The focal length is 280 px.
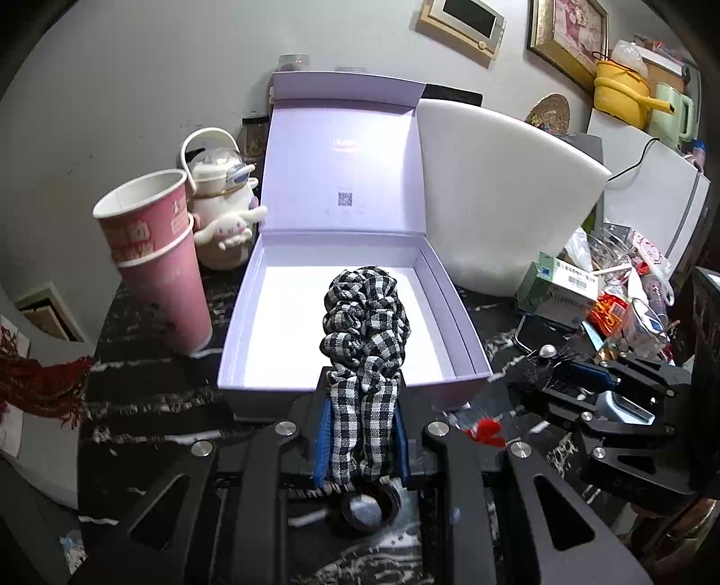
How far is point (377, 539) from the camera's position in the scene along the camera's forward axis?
0.154m

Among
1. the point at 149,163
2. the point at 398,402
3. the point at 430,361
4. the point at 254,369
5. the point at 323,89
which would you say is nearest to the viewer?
the point at 398,402

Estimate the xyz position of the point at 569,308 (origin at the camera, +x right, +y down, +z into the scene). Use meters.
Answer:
(0.305, 0.006, 0.313)

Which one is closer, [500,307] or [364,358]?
[364,358]

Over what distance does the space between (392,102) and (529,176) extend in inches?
9.45

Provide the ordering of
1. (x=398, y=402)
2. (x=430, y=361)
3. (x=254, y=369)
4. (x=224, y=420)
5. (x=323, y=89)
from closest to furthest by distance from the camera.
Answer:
(x=398, y=402) → (x=224, y=420) → (x=254, y=369) → (x=430, y=361) → (x=323, y=89)

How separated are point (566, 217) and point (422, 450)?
1.185 feet

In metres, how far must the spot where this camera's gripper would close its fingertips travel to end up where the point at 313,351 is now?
0.156

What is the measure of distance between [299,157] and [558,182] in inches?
13.44

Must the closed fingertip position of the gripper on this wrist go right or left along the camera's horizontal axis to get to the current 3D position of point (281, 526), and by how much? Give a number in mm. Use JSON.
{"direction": "left", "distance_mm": 17}

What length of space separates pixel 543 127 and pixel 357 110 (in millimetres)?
499

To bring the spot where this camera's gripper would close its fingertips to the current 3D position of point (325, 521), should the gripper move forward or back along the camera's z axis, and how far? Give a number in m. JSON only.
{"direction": "forward", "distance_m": 0.033}

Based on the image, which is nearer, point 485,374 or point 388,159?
point 485,374

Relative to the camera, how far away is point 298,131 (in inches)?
13.13

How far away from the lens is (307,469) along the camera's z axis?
66mm

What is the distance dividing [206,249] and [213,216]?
0.047 metres

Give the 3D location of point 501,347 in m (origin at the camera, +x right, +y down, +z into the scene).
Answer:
(0.178, 0.053, 0.309)

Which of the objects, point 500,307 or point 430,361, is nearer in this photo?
point 430,361

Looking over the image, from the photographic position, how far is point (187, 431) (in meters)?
0.198

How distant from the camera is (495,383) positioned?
27.0cm

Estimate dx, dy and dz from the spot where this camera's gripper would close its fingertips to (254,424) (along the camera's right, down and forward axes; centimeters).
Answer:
(-9.2, 7.1, 8.6)

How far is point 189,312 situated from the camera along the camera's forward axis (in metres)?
0.226

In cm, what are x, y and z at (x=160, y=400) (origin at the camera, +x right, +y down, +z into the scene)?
(-19.9, 9.6, 21.3)

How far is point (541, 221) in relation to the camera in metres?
0.292

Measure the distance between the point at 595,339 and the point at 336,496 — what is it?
17.53 inches

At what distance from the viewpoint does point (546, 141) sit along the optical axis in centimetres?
22.1

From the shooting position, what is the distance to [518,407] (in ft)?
0.813
